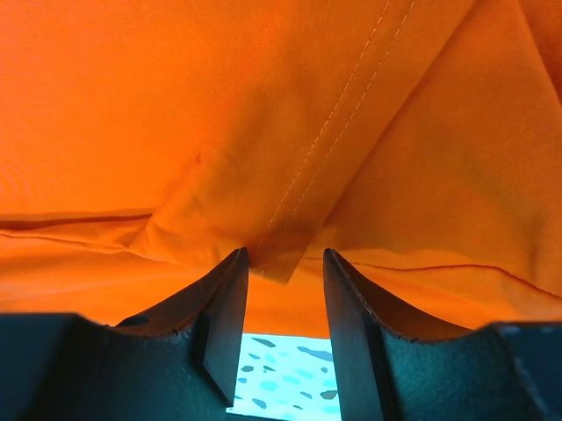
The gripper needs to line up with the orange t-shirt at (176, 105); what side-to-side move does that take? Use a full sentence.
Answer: The left/right gap between the gripper fingers and the orange t-shirt at (176, 105) measures 4.3 centimeters to the left.
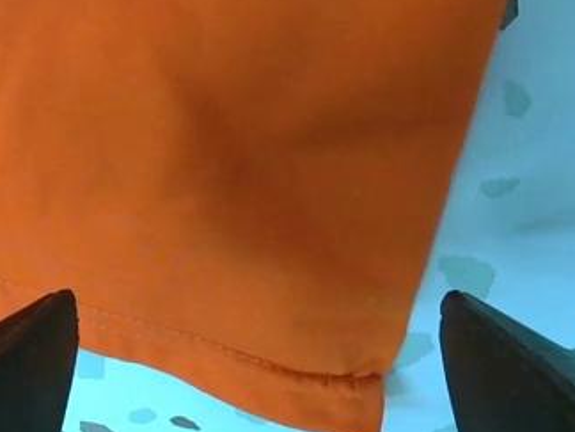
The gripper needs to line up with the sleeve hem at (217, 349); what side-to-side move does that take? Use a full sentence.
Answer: The left/right gap between the gripper fingers and the sleeve hem at (217, 349) measures 1.2 centimeters to the left.
